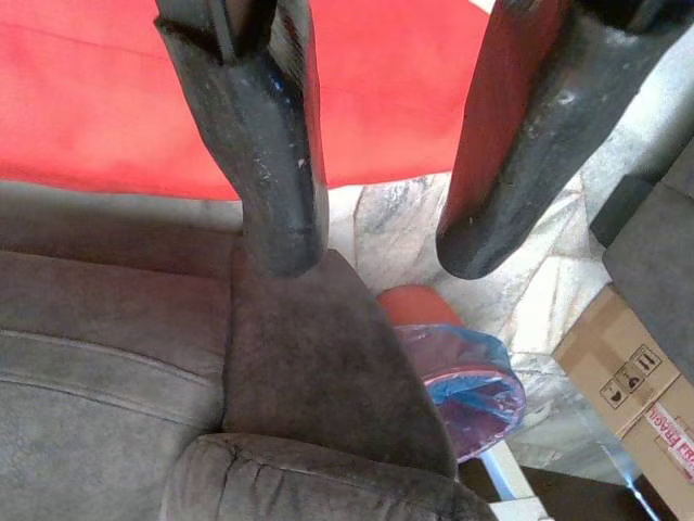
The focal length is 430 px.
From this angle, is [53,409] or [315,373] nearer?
[53,409]

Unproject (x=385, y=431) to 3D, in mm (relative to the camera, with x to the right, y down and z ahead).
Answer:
(34, 162, 417)

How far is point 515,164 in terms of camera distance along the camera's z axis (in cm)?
6.2

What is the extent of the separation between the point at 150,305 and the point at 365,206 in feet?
1.418

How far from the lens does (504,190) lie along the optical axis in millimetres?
67

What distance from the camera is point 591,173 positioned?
2.662 ft

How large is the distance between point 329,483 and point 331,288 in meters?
0.301

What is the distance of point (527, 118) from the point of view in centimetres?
5.8

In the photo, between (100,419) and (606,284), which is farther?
(606,284)

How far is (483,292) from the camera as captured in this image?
37.09 inches

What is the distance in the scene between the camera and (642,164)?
82.3 centimetres

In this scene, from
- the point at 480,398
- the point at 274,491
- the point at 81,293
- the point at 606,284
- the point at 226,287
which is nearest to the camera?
the point at 274,491

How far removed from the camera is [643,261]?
29.26 inches

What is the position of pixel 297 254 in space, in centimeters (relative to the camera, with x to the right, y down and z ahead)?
(-1.0, -0.2, 8.4)

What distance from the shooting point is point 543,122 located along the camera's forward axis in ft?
0.186

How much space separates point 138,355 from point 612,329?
98.4 centimetres

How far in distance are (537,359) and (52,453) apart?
1081 mm
